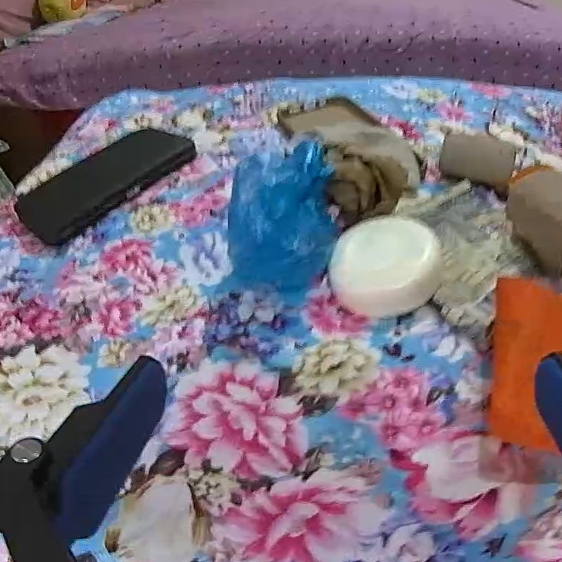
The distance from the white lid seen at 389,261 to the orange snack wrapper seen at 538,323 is 82 mm.
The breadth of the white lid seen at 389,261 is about 57 mm.
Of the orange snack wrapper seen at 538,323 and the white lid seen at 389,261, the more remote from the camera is the white lid.
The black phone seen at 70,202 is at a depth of 286 mm.
